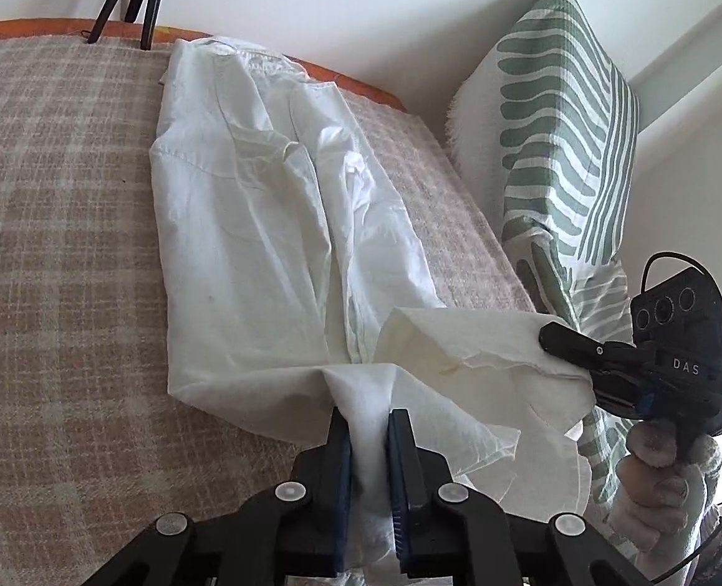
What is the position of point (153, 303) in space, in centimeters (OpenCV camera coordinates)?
(-12.4, 0.5, 20.7)

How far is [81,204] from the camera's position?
8.15 inches

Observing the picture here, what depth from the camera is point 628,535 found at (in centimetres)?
18.4

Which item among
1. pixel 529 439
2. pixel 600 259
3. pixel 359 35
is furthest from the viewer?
pixel 600 259

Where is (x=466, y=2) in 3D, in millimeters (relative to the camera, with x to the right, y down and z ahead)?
(178, -506, 505)

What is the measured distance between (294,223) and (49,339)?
180mm

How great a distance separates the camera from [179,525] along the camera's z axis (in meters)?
0.062

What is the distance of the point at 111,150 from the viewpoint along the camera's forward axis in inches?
9.51

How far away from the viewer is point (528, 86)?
0.554 meters

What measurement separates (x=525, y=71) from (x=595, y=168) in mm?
283

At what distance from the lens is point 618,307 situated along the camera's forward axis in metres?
0.822

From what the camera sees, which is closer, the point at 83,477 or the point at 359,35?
the point at 83,477

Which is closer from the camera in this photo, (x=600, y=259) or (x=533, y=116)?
(x=533, y=116)

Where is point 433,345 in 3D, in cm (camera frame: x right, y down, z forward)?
(3.8, 2.7, 19.9)

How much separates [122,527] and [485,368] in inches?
8.13

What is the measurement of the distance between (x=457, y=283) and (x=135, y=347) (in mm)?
324

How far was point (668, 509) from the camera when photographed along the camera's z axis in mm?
165

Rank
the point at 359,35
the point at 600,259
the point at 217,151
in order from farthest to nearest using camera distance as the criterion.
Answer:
the point at 600,259 → the point at 359,35 → the point at 217,151

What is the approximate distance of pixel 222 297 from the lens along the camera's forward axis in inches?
8.52

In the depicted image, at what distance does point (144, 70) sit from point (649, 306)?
529 millimetres

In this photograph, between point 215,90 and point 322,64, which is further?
point 322,64

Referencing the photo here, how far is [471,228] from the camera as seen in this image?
0.511 metres

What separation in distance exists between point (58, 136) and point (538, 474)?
0.402 metres
